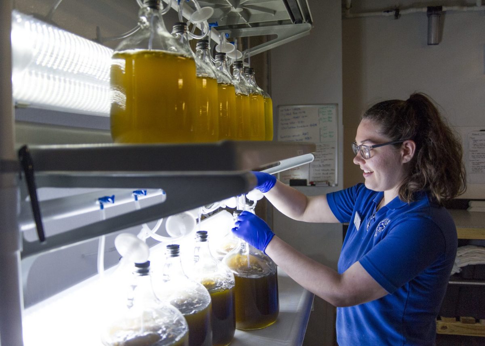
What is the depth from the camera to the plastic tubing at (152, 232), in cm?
89.6
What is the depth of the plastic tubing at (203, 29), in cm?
110.8
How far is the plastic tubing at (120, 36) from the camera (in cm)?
95.3
